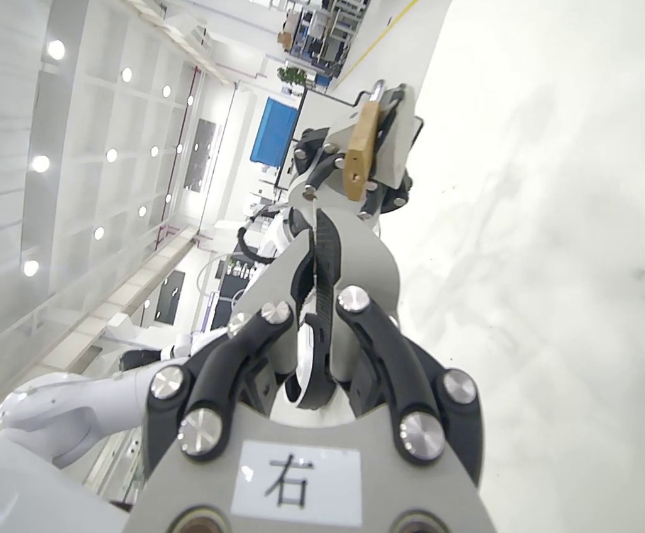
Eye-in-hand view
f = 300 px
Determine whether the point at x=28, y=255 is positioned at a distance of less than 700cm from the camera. Yes.
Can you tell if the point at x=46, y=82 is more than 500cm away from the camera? No.
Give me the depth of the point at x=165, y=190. Approx. 612.8cm.
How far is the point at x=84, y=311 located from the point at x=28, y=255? Approx. 177.4cm.
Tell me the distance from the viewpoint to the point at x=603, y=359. Approx. 20.6cm.
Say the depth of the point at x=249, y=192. Approx. 617.3cm.
